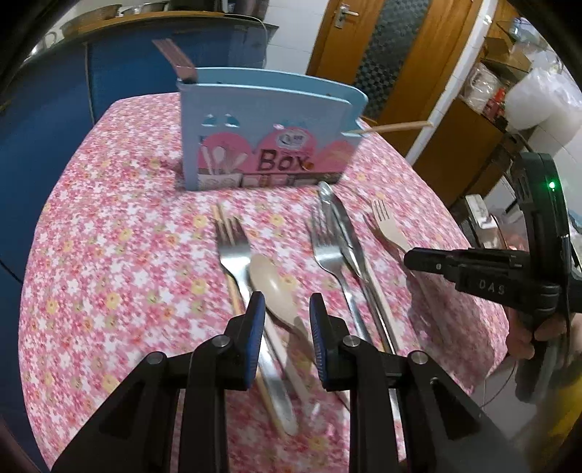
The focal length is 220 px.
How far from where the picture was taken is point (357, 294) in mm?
177

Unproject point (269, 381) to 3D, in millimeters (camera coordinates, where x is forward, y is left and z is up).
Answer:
(123, 13, -88)

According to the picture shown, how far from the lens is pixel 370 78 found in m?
1.051

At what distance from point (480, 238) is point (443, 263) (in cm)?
38.0

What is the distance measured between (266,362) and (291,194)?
162 millimetres

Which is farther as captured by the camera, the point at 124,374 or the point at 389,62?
the point at 389,62

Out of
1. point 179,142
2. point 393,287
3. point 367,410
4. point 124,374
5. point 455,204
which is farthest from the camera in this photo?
point 455,204

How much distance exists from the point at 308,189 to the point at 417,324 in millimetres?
178

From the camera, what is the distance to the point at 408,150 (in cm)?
135.9

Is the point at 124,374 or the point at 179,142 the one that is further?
the point at 179,142

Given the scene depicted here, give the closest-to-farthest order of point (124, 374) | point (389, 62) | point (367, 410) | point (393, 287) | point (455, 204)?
1. point (367, 410)
2. point (124, 374)
3. point (393, 287)
4. point (455, 204)
5. point (389, 62)

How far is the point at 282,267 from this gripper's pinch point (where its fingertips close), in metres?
0.047

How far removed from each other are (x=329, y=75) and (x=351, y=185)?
128.2 centimetres

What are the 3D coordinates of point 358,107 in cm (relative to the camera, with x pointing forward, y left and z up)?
(21.8, -8.0, 15.8)

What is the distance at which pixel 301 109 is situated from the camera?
161 mm

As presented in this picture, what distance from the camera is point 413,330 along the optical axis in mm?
167

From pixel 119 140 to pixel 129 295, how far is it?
23.9 cm

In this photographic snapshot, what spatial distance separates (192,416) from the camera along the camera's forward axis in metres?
0.043

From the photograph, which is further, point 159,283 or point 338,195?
point 338,195

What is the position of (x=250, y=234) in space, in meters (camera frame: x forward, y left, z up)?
(0.186, 0.033, 0.007)

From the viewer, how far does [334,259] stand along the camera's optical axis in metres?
0.190

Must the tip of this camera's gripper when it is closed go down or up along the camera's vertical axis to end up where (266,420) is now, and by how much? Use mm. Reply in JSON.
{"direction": "down", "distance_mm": 75}

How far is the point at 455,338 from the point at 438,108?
1546 millimetres

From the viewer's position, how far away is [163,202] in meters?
0.184

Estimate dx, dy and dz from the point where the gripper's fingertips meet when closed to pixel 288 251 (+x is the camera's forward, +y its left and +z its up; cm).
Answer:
(5.5, 0.1, 2.8)

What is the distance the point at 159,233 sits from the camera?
0.540ft

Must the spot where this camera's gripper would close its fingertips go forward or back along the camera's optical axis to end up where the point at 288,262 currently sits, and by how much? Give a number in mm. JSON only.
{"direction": "forward", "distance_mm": 48}
